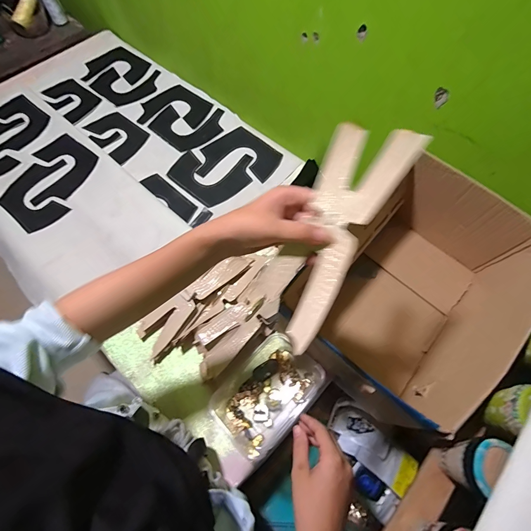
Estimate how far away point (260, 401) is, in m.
0.487
